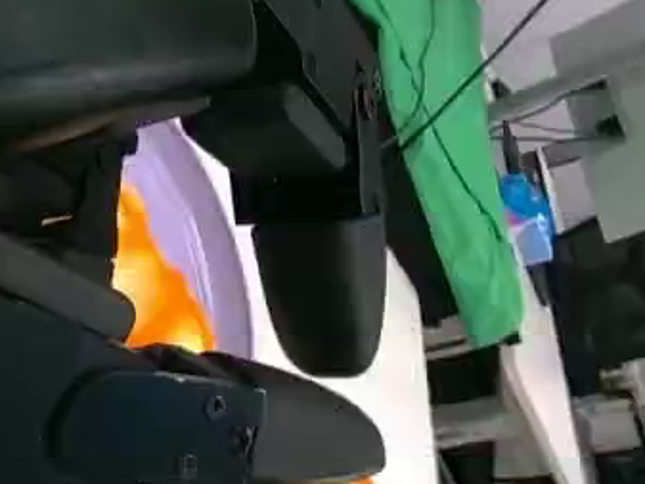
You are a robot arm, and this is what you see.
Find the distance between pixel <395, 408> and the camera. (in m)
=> 0.656 meters
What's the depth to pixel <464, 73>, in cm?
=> 91.7 centimeters
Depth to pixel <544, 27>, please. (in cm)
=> 158.9 centimeters
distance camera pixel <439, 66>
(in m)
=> 0.778 meters
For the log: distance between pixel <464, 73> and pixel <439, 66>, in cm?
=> 15.0 centimeters
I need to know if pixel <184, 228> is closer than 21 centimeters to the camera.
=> no
